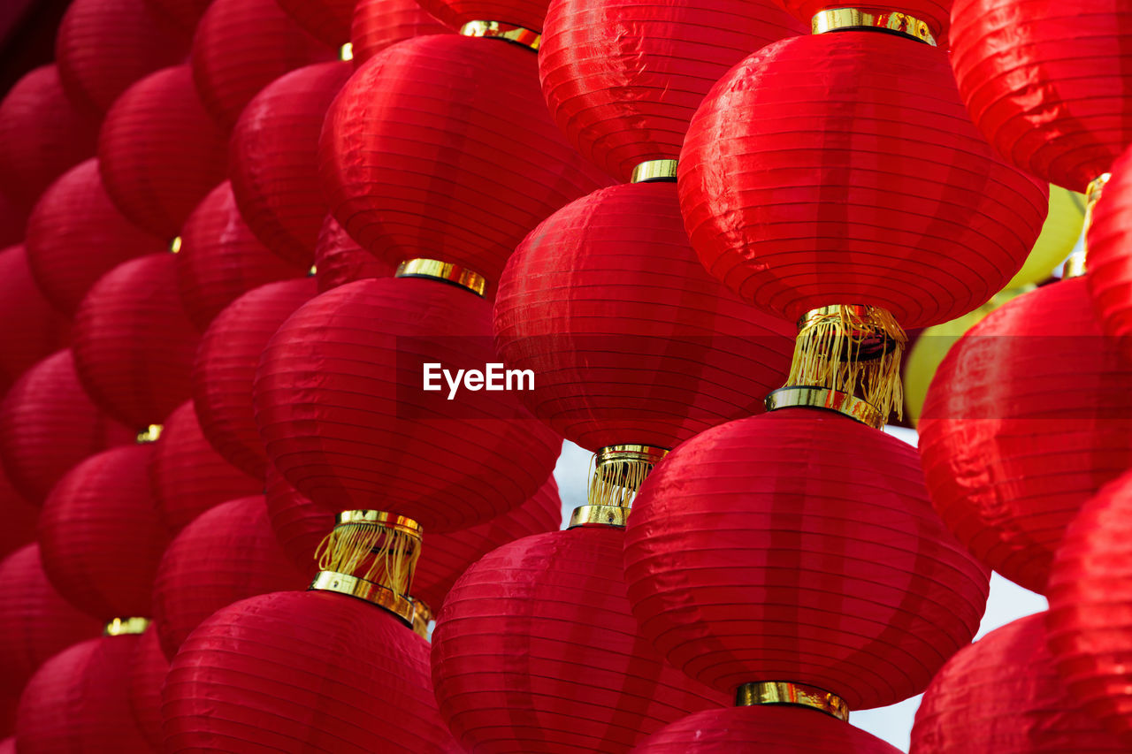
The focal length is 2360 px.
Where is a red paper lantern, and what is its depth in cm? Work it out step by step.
Pixel: (799, 560)
Edges: (631, 516), (982, 612)
Size in the image = sqrt((982 - 631)^2 + (612 - 516)^2) = 364 px
True size ≈ 34.4 cm
Depth = focal length * true size / size in the image = 2360 * 34.4 / 364 = 223.0 cm
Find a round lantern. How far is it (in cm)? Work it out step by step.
Pixel: (238, 370)
Edges: (222, 454), (261, 286)
Size in the image = sqrt((261 - 222)^2 + (454 - 286)^2) = 172 px
True size ≈ 24.1 cm
Depth = focal length * true size / size in the image = 2360 * 24.1 / 172 = 330.7 cm
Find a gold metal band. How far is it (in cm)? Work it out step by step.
Pixel: (873, 23)
Edges: (814, 17), (930, 29)
Size in the image = sqrt((930 - 814)^2 + (29 - 17)^2) = 117 px
True size ≈ 11.8 cm
Depth = focal length * true size / size in the image = 2360 * 11.8 / 117 = 238.0 cm
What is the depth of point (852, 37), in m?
2.33
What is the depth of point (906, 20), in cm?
237.9
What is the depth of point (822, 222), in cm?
225.9
